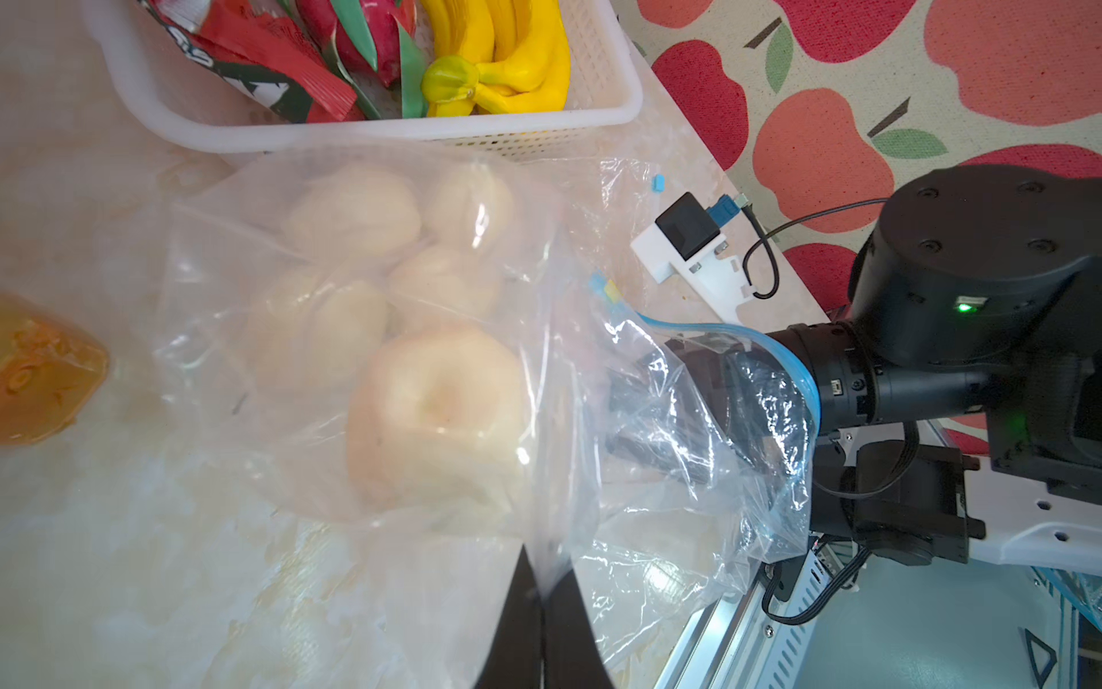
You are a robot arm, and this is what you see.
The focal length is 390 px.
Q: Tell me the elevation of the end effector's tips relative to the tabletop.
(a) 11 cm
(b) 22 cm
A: (b) 22 cm
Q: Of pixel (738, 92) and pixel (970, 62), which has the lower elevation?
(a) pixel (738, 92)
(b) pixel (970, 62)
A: (a) pixel (738, 92)
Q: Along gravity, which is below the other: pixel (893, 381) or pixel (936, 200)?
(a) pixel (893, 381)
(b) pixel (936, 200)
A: (a) pixel (893, 381)
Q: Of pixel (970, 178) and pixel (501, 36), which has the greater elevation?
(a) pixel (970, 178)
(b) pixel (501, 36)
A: (a) pixel (970, 178)
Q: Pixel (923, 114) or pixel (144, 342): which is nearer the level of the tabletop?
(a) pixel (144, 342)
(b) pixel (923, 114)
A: (a) pixel (144, 342)
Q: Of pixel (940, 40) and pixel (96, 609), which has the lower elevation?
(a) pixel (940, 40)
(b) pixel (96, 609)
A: (b) pixel (96, 609)
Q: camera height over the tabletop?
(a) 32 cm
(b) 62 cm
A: (a) 32 cm
